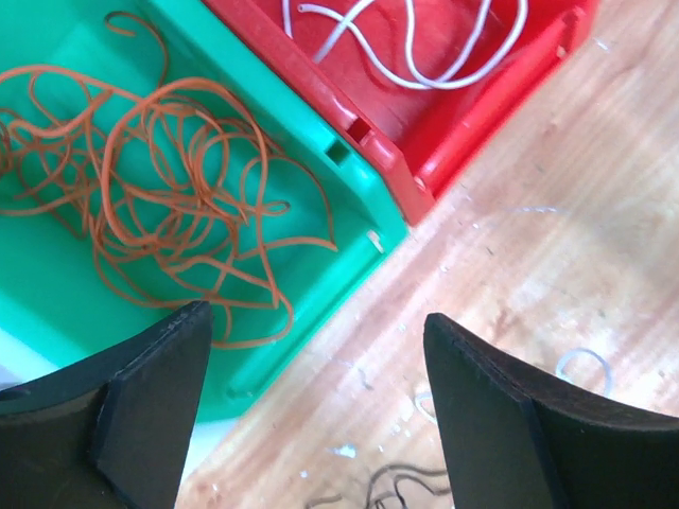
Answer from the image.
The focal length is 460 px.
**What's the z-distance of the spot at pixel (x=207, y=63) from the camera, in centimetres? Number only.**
14.7

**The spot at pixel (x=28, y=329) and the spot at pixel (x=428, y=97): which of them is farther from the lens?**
spot at pixel (x=428, y=97)

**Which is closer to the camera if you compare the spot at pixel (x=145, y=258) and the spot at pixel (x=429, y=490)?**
spot at pixel (x=145, y=258)

